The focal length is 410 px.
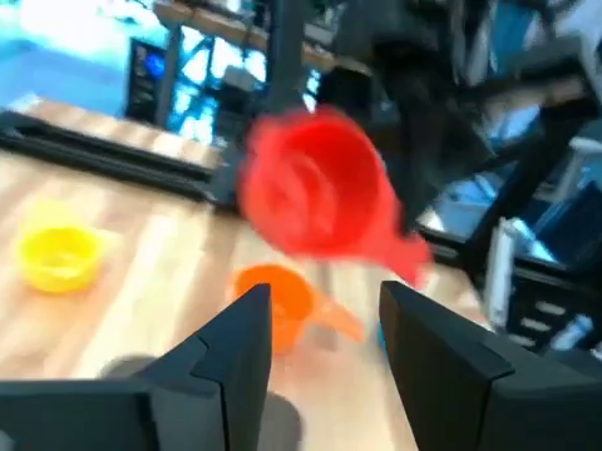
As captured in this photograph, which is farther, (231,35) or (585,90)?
(231,35)

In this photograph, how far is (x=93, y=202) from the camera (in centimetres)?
52.0

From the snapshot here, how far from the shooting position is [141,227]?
51.2 cm

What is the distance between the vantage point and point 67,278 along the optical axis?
377 mm

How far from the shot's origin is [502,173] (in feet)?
1.991

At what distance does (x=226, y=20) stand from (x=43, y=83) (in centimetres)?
149.5

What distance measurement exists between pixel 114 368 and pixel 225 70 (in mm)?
2652

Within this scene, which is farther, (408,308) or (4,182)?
(4,182)

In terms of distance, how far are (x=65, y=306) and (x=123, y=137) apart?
1.183 feet

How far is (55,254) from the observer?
39.7 cm

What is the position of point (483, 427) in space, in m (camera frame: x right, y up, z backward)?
(0.027, -0.030, -0.061)

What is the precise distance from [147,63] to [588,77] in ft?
8.484

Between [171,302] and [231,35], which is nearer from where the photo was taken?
[171,302]

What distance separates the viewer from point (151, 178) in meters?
0.581

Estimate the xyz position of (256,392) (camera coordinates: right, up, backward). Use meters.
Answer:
(-0.009, -0.034, -0.081)

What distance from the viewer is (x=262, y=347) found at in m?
0.086

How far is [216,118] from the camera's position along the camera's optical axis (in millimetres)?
2717
